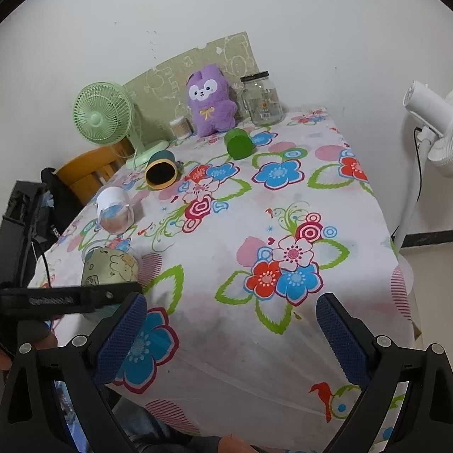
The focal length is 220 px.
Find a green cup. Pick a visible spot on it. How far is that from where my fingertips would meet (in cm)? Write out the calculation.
Where the fingertips would meet: pixel (233, 294), depth ~ 12.9 cm
Green cup: pixel (239, 145), depth ~ 37.9 cm
Forward = object depth - fingertip depth = 37.9 - 12.9 = 25.0 cm
Right of the fingertips ~ 1.4 cm
Down from the fingertips ~ -20.1 cm
Distance = sqrt(forward**2 + right**2 + down**2) = sqrt(25.0**2 + 1.4**2 + (-20.1)**2) = 32.1 cm
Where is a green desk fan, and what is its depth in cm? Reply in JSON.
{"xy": [105, 116], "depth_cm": 48.4}
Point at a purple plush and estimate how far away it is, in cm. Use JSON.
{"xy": [213, 111], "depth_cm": 53.7}
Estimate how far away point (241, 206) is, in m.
0.284
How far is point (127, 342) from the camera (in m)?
0.084
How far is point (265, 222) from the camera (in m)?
0.248
